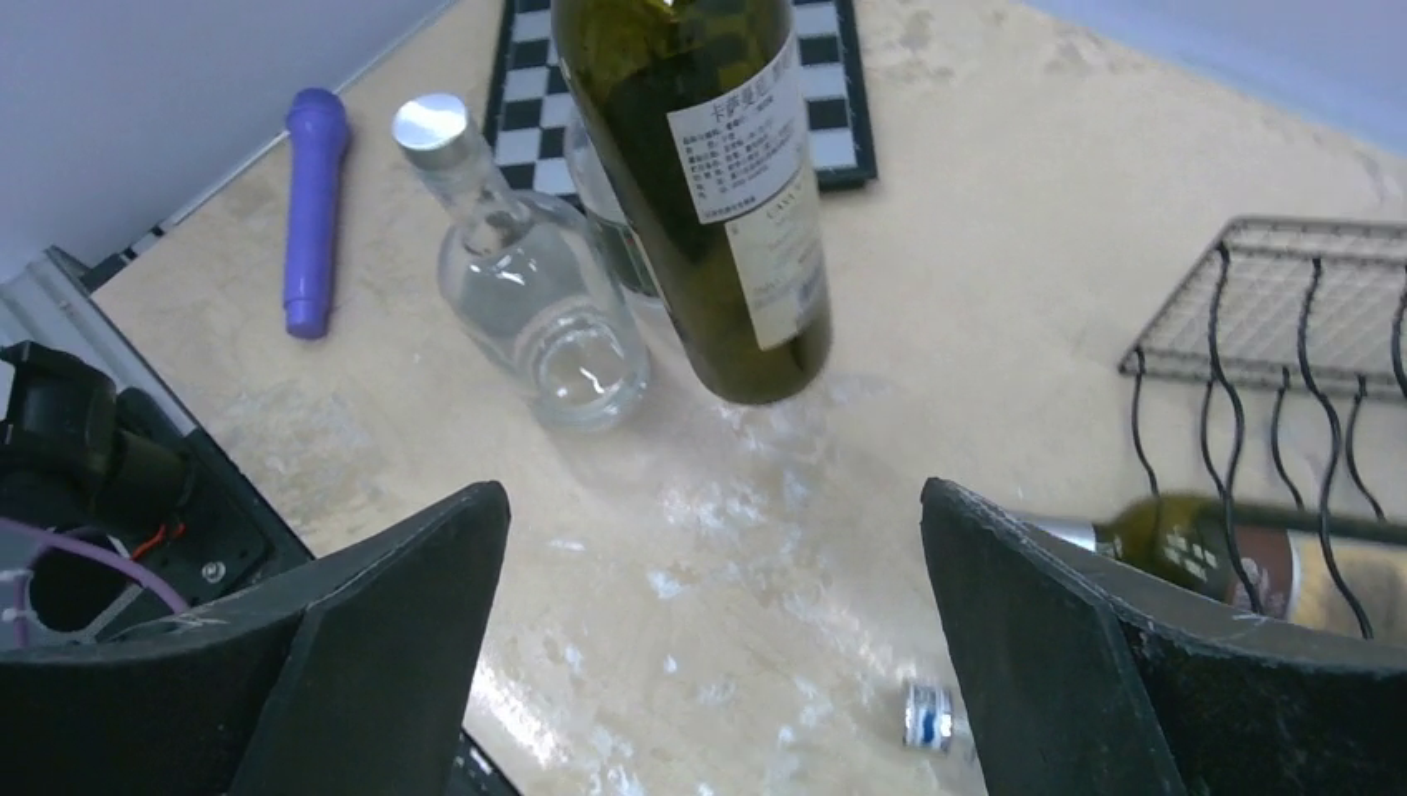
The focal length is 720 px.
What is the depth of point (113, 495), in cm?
44.6
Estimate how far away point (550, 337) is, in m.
0.399
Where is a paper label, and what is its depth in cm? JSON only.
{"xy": [740, 133], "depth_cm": 22.3}
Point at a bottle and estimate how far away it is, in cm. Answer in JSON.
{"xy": [681, 70], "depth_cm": 20.6}
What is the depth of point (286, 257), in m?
0.563
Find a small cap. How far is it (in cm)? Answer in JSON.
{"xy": [432, 125], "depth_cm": 29.7}
